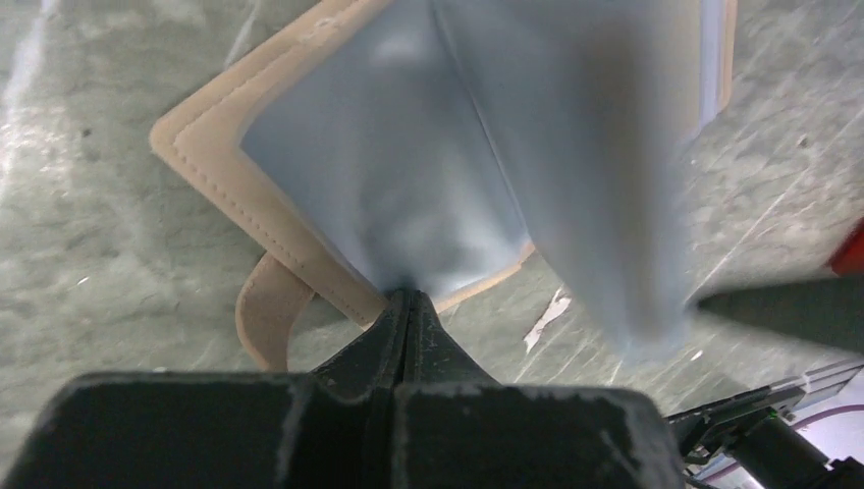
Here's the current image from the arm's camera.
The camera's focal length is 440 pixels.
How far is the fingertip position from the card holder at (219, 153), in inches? about 3.0 inches
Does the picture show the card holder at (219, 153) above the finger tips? yes
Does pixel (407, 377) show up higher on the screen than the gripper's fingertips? no
